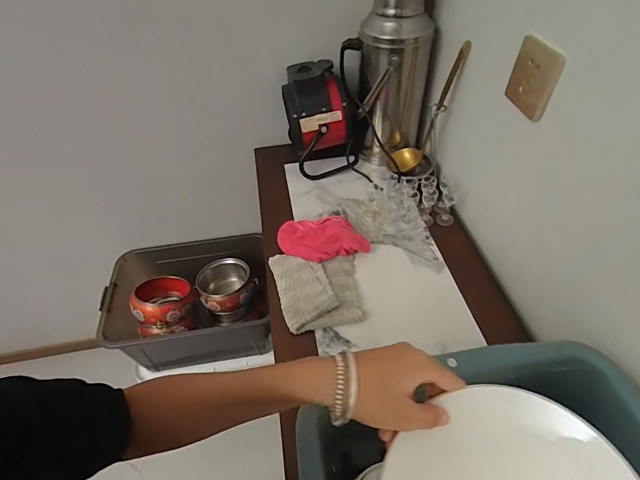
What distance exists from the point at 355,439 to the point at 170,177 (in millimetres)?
916

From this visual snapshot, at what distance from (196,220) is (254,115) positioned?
0.41 metres

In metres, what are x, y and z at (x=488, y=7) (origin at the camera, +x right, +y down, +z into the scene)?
(0.294, -0.405, 0.668)

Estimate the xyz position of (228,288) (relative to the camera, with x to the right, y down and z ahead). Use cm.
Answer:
(-32.0, 17.1, 133.4)

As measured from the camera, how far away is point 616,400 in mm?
432

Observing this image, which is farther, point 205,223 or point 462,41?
point 205,223

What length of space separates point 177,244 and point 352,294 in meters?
0.81

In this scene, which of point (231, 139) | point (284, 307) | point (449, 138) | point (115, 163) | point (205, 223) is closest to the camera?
point (284, 307)

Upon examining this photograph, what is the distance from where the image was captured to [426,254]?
773 mm

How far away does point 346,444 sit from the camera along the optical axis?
1.760 ft

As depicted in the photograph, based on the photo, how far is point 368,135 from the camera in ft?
3.27

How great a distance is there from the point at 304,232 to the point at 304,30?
0.45m

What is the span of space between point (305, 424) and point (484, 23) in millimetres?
721

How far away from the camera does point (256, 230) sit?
1341mm

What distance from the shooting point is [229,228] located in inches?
51.63

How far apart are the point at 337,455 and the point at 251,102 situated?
87.0 centimetres

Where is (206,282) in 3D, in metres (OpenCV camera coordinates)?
(-0.380, 0.142, 1.278)

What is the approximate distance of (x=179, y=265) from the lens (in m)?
1.33

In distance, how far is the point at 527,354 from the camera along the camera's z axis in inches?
18.24

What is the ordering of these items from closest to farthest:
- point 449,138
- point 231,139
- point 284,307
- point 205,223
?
point 284,307 → point 449,138 → point 231,139 → point 205,223

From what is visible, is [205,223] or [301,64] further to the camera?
[205,223]

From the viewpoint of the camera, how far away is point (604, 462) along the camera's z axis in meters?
0.28
